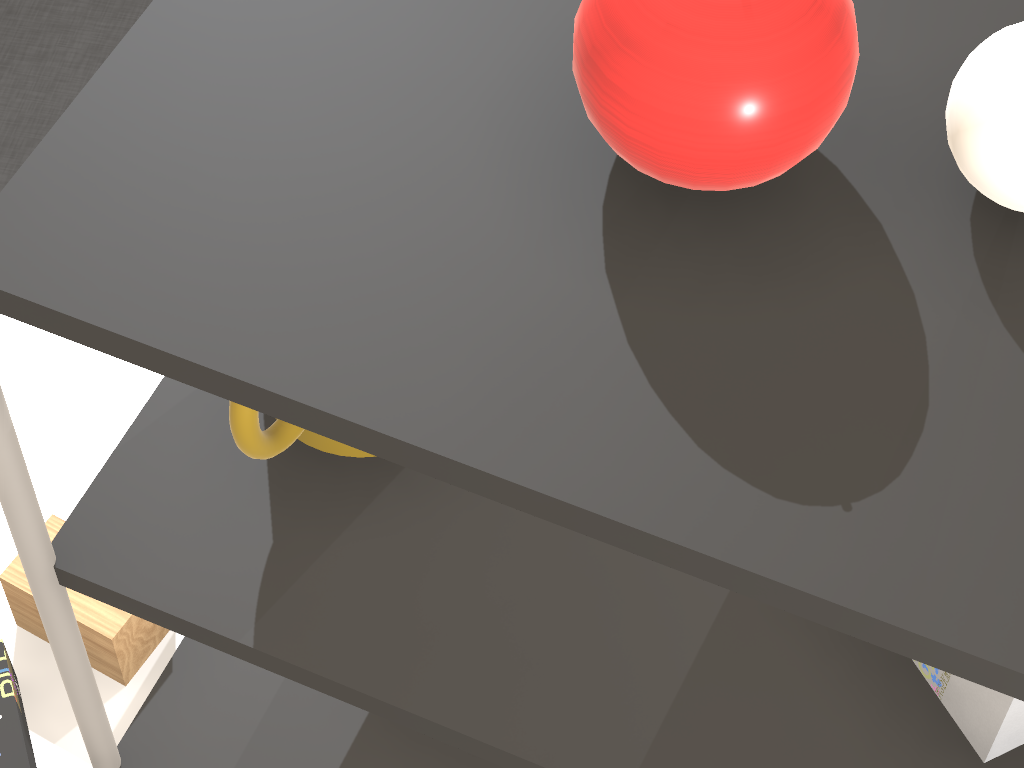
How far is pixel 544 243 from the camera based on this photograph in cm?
59.4

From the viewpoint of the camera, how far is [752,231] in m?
0.598

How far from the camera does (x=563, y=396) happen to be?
56.1 centimetres

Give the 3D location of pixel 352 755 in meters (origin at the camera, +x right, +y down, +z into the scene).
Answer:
(-0.067, 0.157, 0.852)

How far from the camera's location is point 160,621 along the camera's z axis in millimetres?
713

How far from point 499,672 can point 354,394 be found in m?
0.168

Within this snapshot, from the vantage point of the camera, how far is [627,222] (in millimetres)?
599

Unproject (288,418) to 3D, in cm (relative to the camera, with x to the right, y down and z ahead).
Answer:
(-6.3, 1.0, 56.8)

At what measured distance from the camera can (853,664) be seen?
69.7 cm

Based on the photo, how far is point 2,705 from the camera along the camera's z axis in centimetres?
83.7

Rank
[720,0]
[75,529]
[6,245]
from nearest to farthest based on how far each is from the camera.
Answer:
[720,0] → [6,245] → [75,529]

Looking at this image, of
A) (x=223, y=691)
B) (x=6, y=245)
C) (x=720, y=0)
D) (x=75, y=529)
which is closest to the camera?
(x=720, y=0)

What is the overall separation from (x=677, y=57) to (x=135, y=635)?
0.428 meters

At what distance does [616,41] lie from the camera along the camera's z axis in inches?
22.08

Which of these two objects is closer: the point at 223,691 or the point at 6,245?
the point at 6,245

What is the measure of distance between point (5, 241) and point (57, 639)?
21.1cm

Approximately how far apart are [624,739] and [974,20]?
263mm

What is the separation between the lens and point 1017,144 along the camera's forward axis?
1.857 feet

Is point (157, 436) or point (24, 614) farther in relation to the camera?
point (24, 614)

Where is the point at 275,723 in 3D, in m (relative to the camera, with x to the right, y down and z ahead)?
(-0.101, 0.145, 0.860)

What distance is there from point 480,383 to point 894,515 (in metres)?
0.119

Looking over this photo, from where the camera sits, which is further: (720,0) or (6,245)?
(6,245)

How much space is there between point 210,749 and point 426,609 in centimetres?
19.0
